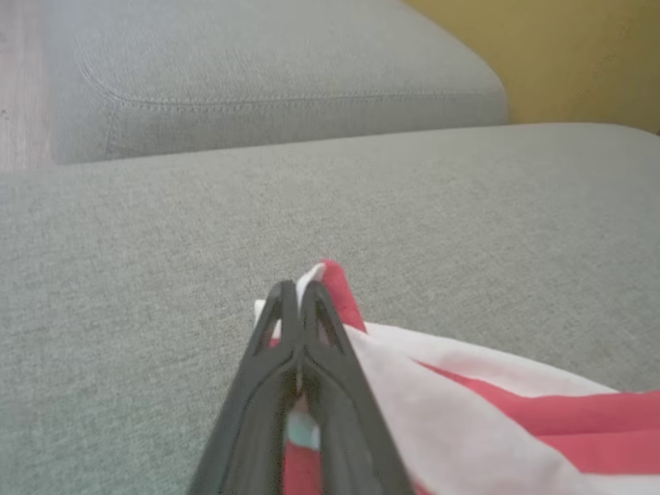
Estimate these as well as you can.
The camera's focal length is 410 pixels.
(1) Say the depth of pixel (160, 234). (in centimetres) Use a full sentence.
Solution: From the viewpoint of this photo, pixel (160, 234) is 17.8 cm away.
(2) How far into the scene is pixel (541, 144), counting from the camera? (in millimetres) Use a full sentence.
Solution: The z-distance from the camera to pixel (541, 144) is 365 mm.
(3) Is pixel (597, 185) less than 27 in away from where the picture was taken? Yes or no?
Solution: Yes
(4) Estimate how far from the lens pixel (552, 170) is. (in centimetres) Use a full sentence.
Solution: The range from the camera to pixel (552, 170) is 31.6 cm.
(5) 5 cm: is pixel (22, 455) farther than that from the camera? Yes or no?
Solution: Yes
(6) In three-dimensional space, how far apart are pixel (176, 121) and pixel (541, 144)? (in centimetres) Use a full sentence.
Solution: The direct distance between pixel (176, 121) and pixel (541, 144) works out to 31.9 cm.
